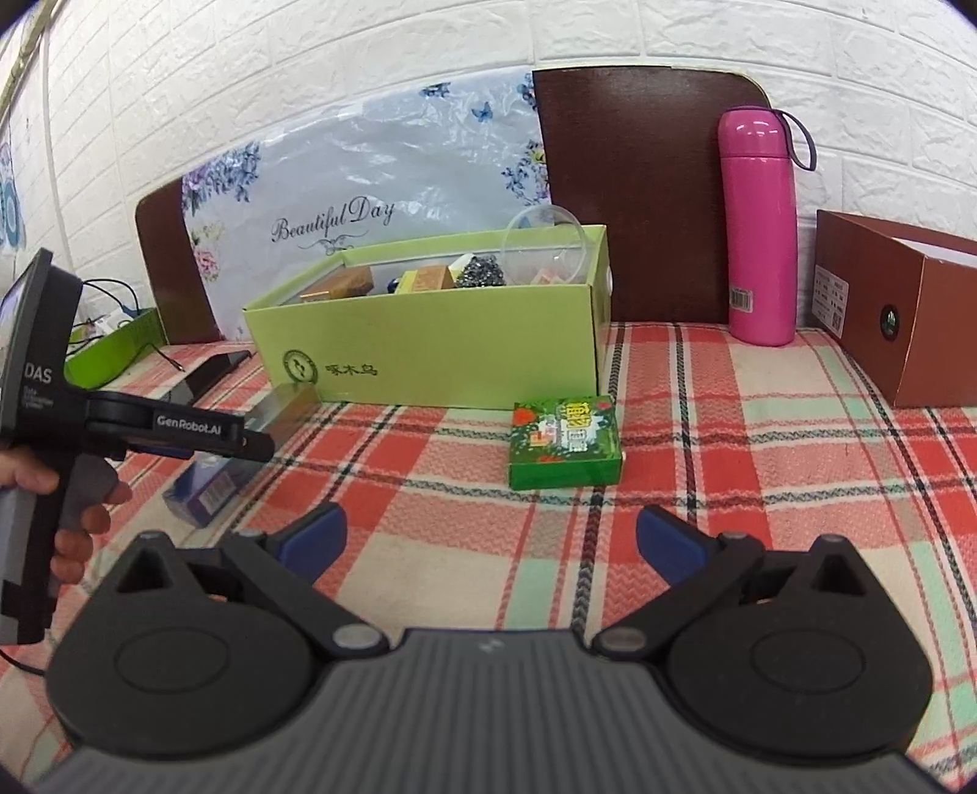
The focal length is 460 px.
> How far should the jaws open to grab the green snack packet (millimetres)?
60 mm
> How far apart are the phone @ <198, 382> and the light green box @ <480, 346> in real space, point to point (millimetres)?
343 mm
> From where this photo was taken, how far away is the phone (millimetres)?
423 mm
